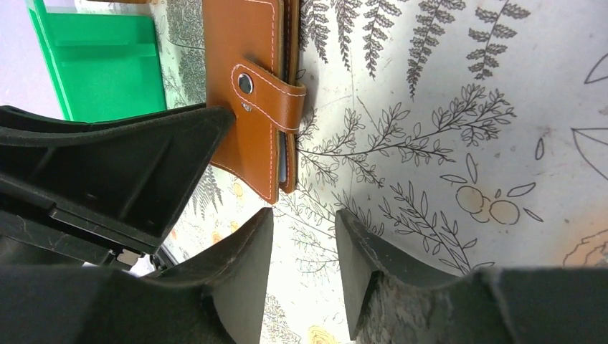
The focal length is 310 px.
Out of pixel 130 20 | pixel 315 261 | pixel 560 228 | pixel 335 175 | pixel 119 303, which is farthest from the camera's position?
pixel 130 20

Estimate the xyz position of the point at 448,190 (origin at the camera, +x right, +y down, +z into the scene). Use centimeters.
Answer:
(4.9, 0.5, 10.7)

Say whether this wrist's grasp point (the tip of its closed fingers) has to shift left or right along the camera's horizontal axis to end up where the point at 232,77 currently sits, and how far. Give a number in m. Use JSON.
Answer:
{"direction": "left", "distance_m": 0.035}

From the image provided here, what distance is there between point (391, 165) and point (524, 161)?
0.045m

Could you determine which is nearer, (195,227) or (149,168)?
(149,168)

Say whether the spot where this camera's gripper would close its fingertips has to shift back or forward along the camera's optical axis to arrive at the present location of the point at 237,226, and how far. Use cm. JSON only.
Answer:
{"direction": "forward", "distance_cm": 10.7}

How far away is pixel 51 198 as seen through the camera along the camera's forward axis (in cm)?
13.6

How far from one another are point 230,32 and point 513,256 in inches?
6.04

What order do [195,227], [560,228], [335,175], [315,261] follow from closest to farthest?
[560,228] < [335,175] < [315,261] < [195,227]

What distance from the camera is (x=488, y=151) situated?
0.093 m

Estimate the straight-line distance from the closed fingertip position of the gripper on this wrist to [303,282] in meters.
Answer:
0.071

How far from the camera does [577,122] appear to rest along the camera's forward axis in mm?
76

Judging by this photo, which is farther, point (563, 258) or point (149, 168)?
point (149, 168)

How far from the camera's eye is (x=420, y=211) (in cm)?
11.8

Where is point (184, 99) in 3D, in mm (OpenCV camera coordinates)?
(-105, -65, 266)

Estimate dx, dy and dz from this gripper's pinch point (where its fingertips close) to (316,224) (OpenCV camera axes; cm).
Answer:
(0.6, 0.9, 2.2)

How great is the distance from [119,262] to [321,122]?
12.6cm

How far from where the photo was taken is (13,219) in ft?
0.441

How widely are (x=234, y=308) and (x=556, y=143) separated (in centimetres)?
9.3

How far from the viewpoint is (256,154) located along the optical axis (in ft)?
0.560

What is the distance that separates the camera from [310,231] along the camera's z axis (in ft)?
0.584

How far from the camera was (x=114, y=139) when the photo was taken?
0.152 metres

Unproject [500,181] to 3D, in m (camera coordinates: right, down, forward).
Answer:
(0.059, 0.002, 0.093)

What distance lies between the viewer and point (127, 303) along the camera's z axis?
0.038 meters

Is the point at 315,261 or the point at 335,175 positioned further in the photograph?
the point at 315,261

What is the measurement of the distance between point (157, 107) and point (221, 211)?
0.412ft

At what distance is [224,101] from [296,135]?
0.168 ft
